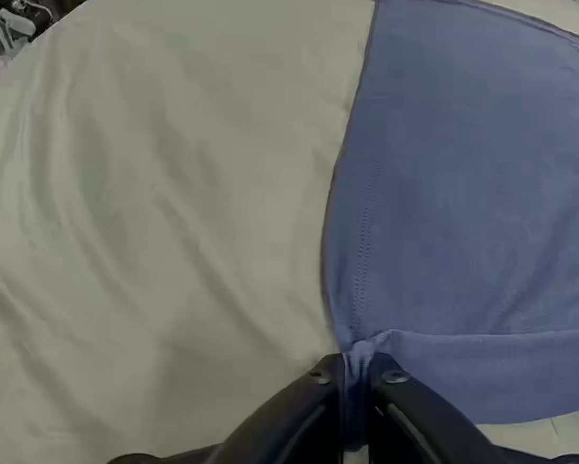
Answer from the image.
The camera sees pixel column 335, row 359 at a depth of 10.2 cm.
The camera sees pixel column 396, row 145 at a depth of 15.7 cm.
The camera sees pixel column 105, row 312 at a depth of 12.7 cm.
